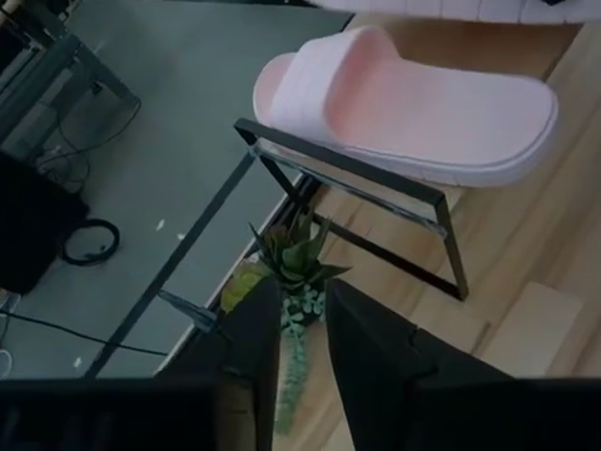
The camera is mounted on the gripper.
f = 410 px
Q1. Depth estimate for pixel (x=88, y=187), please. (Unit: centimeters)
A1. ~217.5 centimeters.

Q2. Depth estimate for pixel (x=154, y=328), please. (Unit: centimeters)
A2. ~154.0 centimeters.

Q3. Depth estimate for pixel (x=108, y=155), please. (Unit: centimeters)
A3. ~223.6 centimeters.

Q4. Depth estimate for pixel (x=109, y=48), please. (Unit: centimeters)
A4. ~290.4 centimeters.

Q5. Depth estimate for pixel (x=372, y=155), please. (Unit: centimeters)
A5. ~30.1 centimeters.

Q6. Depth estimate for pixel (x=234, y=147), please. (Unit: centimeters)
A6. ~185.6 centimeters.

